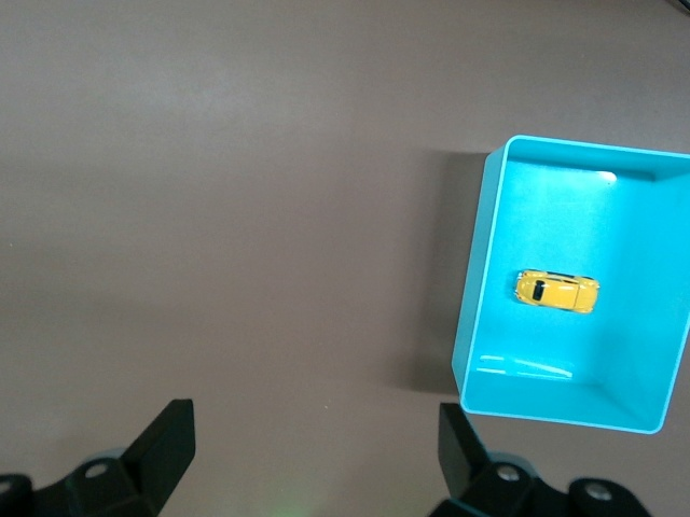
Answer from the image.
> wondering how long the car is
10.4 cm
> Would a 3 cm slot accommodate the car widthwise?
no
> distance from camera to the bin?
43.6 cm
